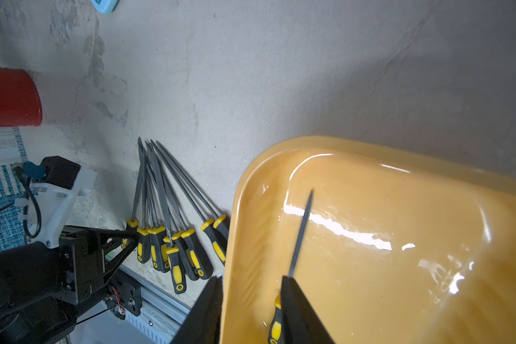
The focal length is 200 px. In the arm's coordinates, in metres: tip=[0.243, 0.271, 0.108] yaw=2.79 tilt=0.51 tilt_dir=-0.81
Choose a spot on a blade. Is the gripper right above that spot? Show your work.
Blade: pixel (309, 203)
Where the gripper would land: (300, 214)
Offset right in the picture ≈ 0.007 m
Offset up in the picture ≈ 0.011 m
Picture right, in the arm's axes = (cos(yaw), sin(yaw)) = (cos(2.79), sin(2.79)) = (-0.939, 0.344)
Picture up, in the arm's axes = (-sin(yaw), cos(yaw)) = (-0.344, -0.939)
Move = offset right · picture right + offset up · picture up = 0.007 · (-0.939, 0.344) + 0.011 · (-0.344, -0.939) = (-0.010, -0.008) m
New position = tip + move = (0.243, 0.271) + (-0.010, -0.008) = (0.233, 0.263) m
Distance to move = √((-0.010)² + (-0.008)²) = 0.013 m
Lined up (within 0.02 m)? 0.013 < 0.02, so yes
